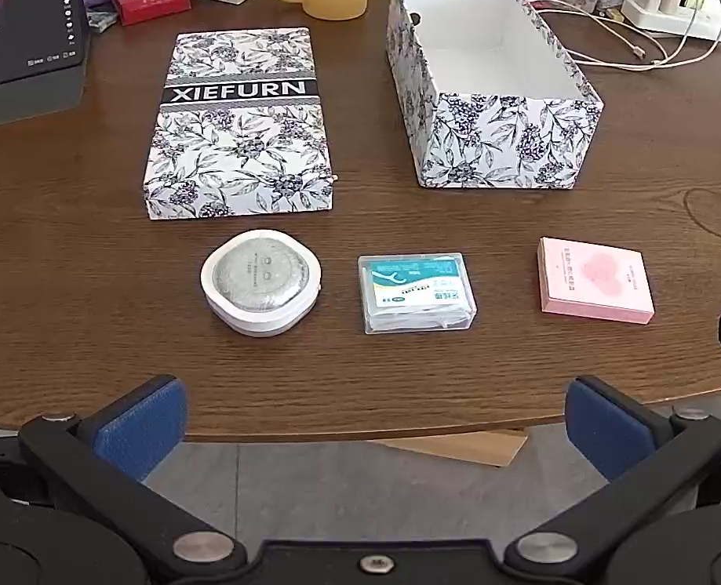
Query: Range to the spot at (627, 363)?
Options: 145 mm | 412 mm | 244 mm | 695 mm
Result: 412 mm
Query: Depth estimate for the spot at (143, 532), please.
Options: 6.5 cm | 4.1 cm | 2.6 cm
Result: 6.5 cm
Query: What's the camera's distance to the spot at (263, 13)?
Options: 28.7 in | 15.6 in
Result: 28.7 in
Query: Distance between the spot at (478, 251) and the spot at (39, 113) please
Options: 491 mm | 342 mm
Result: 491 mm
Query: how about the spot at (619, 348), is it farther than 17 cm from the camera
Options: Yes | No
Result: Yes
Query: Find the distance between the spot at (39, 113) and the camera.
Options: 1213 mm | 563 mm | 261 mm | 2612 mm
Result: 563 mm
